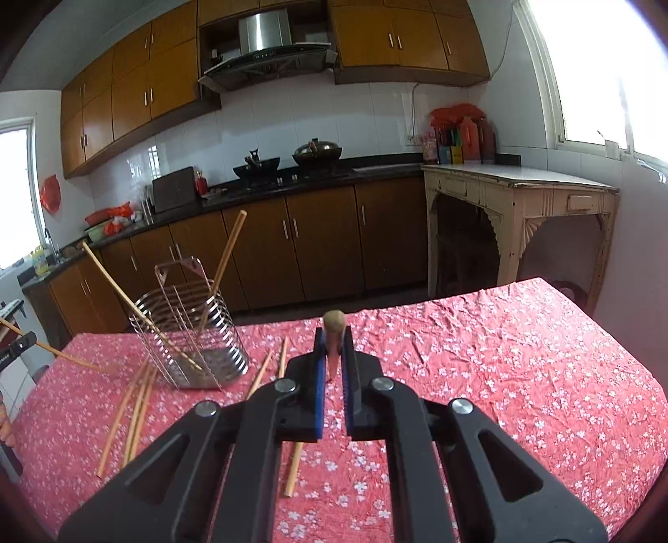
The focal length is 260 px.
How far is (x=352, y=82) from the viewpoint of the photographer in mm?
1477

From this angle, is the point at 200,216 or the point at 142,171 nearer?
the point at 200,216

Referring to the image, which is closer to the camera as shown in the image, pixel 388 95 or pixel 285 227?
pixel 285 227

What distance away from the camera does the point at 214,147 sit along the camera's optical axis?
1.620 metres

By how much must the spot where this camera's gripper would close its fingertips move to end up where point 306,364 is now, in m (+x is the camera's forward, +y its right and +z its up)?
(-0.035, -0.011, 0.002)

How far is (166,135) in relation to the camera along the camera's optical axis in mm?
1524

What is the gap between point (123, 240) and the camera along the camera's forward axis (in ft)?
4.226

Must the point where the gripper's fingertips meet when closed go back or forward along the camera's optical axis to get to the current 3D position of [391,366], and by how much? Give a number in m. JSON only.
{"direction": "forward", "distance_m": 0.183}

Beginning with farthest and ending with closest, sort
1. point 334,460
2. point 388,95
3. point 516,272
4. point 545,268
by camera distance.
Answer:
point 388,95 → point 545,268 → point 516,272 → point 334,460

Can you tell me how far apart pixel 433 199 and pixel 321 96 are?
1.118 m

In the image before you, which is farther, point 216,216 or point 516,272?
point 216,216

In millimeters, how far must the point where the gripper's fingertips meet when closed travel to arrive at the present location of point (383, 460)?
164

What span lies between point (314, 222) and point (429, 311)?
104.8cm

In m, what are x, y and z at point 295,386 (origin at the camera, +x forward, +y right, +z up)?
(0.078, -0.012, -0.038)

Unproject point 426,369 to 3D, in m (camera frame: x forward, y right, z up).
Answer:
(0.297, 0.120, -0.123)

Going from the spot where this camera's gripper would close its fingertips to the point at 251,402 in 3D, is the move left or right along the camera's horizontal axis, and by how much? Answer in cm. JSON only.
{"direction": "left", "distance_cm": 2.6}

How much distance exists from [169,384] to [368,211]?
1246mm

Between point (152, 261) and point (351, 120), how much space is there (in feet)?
5.500

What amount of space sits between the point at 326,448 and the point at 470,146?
5.868ft

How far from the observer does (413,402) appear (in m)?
0.068

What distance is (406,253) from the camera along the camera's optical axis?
58.30 inches

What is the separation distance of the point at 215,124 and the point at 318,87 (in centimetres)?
80.6

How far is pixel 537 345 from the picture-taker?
0.277m

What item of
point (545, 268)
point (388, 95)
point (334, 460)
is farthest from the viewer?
point (388, 95)

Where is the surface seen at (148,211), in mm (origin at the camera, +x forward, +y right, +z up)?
(1662, -1513, 497)

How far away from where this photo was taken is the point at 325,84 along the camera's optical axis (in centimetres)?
149.3

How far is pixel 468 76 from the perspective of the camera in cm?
122.0
